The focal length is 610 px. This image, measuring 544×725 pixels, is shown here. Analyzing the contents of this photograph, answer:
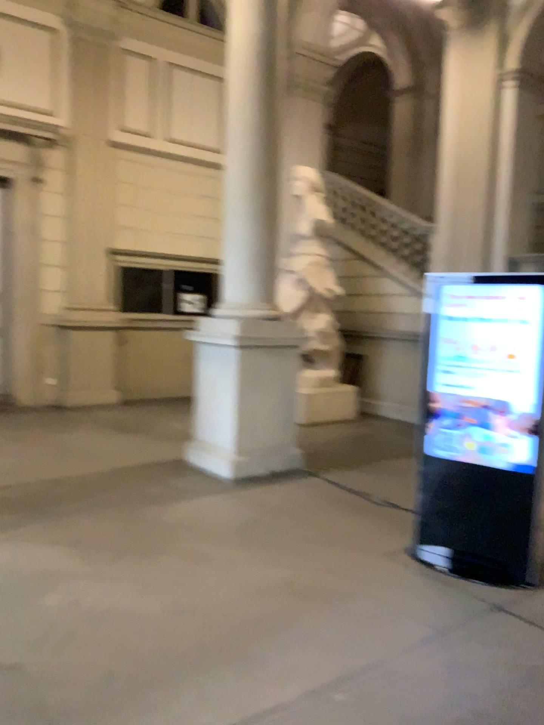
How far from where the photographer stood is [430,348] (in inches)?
154

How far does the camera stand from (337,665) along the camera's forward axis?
105 inches

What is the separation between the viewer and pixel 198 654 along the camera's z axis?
8.89 ft

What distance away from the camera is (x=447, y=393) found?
3.85 m

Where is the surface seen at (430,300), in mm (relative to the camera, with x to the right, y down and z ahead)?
(1008, -385, 3885)

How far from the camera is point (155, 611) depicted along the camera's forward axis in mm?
3062

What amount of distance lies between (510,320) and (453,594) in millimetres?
1619

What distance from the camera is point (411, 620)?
3080 millimetres

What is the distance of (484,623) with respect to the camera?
3092 mm

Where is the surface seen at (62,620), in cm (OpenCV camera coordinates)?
(-103, 126, 295)

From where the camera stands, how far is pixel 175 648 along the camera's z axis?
2.75 m

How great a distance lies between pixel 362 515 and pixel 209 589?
5.35 feet

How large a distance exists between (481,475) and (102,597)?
7.53 ft

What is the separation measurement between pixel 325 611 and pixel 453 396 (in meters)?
1.54

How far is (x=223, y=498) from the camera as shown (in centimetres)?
491

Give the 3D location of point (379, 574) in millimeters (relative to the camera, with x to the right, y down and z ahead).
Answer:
(629, 1268, 3584)
